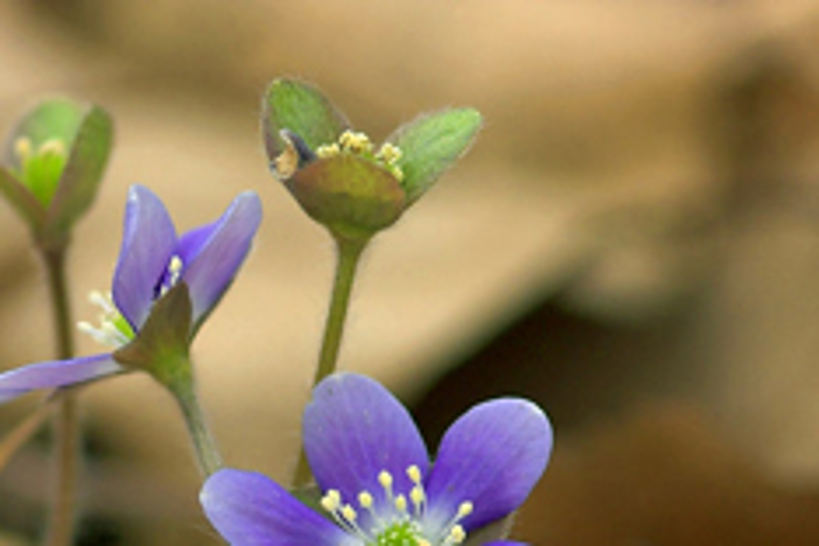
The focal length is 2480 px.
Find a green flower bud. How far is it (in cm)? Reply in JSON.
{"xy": [355, 162], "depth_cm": 16.9}
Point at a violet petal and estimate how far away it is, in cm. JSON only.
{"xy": [40, 379], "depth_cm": 17.2}
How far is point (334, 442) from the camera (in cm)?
16.8
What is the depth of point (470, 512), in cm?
16.8
